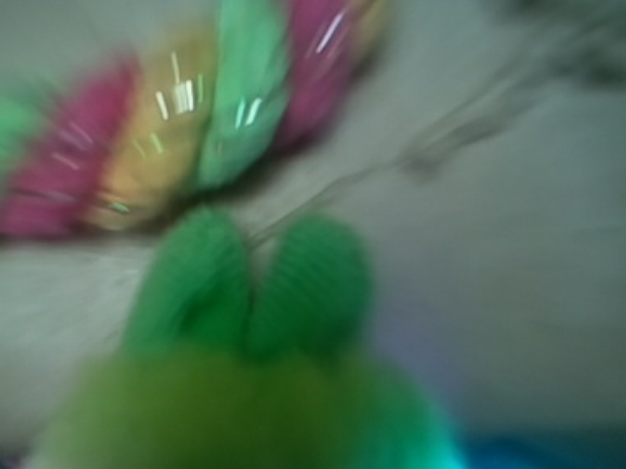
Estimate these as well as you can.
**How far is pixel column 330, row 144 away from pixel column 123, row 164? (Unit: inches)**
1.2 in or so.

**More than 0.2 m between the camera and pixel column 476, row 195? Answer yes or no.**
no

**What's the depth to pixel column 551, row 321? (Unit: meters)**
I'd say 0.085 m.

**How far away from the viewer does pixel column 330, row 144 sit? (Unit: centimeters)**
About 8.5 cm.

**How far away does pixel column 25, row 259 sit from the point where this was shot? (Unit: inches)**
3.0 in, roughly.

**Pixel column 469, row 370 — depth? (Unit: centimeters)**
Close to 8.3 cm.

